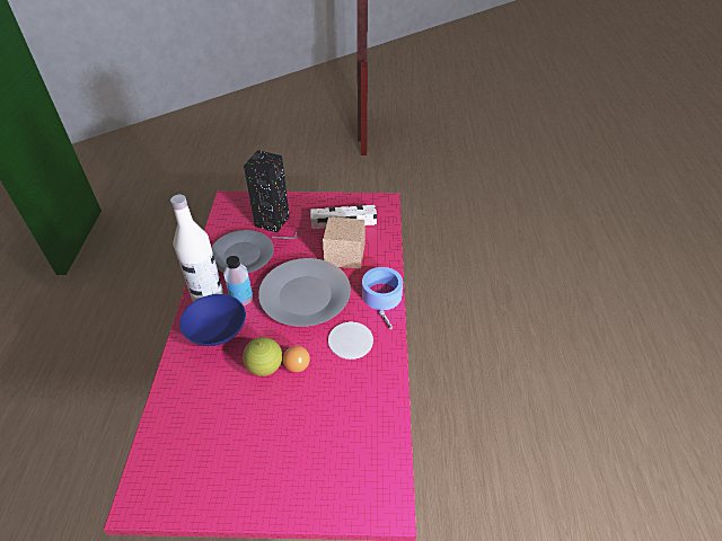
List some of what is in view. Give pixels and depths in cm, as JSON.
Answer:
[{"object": "box", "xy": [346, 211], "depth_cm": 148.2}, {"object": "coaster", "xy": [350, 340], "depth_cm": 121.6}]

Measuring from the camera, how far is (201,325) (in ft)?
4.087

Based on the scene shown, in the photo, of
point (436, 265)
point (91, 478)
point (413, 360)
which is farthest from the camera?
point (436, 265)

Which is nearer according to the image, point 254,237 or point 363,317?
point 363,317

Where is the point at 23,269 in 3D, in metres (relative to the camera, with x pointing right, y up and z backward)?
(-1.501, 0.003, -2.384)

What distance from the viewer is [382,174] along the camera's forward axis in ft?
9.468

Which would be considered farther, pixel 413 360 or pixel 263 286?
pixel 413 360

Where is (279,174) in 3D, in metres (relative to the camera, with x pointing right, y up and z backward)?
(-0.212, 0.250, -1.388)

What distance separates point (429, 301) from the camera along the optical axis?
2258mm

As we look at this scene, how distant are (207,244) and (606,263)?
74.92 inches

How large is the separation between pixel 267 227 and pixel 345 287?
1.041 ft

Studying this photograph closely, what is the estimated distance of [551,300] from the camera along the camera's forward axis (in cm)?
226.3

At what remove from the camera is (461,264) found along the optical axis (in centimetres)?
241.1

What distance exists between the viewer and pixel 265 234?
1.470 meters

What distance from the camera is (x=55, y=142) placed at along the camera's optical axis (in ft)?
7.432

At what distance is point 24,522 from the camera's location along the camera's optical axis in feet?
5.374

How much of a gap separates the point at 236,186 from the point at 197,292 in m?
1.659

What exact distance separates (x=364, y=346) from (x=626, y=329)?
4.670 ft
